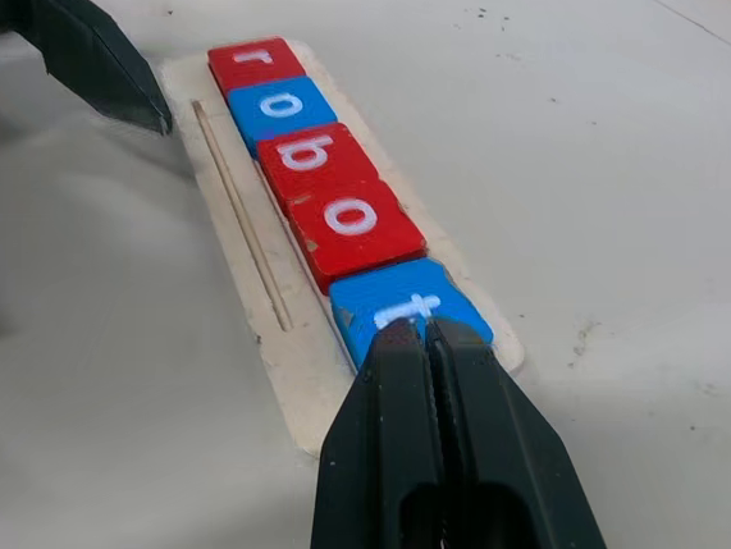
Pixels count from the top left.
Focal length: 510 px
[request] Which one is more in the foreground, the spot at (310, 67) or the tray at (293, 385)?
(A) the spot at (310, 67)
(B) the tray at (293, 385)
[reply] (B) the tray at (293, 385)
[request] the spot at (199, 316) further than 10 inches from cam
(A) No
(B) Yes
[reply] (A) No
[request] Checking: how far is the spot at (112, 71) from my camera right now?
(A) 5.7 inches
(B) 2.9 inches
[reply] (A) 5.7 inches
